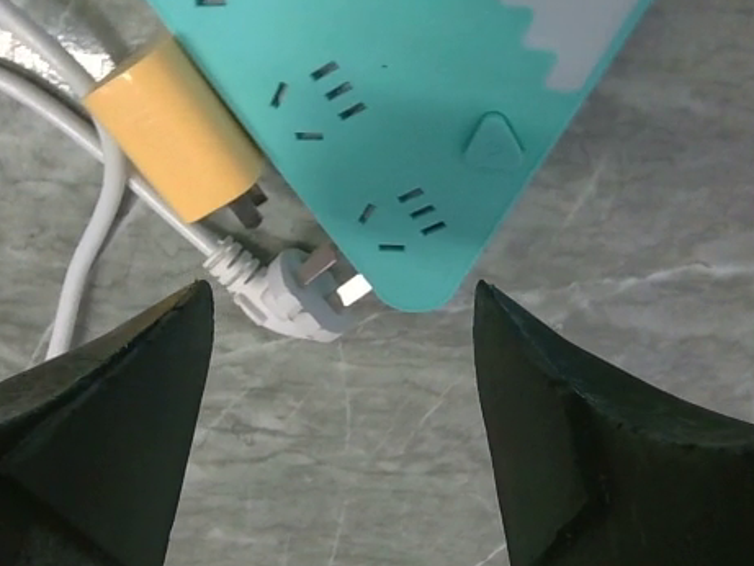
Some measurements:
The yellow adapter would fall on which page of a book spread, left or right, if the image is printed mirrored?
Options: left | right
right
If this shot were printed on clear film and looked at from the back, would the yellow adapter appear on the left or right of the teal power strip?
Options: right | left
right
